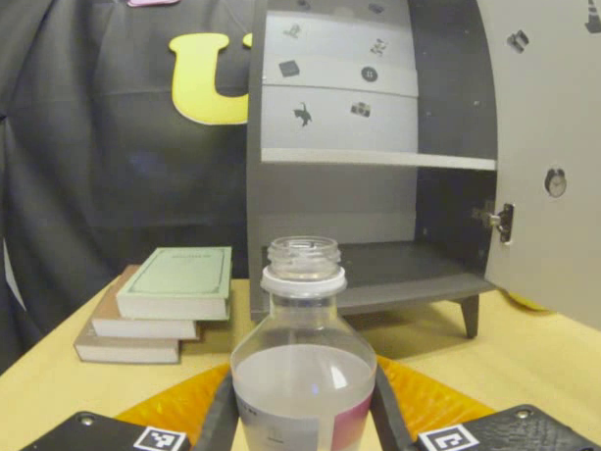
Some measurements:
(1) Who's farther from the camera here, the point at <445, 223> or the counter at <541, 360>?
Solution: the point at <445, 223>
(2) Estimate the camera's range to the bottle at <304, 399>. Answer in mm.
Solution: 100 millimeters
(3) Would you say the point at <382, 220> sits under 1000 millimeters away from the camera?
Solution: yes
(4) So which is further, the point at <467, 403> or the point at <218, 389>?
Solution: the point at <218, 389>
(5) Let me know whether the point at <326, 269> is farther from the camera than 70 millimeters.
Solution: yes
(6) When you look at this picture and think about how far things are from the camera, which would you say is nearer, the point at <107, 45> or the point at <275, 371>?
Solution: the point at <275, 371>
